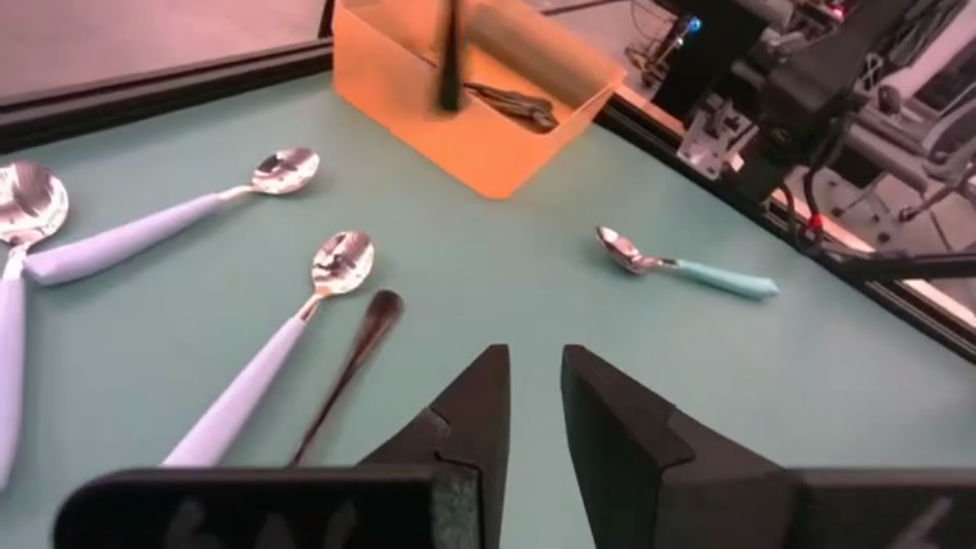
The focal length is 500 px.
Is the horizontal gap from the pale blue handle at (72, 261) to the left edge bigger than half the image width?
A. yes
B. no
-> B
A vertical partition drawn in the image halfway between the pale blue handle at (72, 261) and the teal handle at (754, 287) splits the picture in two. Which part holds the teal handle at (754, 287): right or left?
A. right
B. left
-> A
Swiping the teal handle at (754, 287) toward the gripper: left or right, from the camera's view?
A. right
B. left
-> B
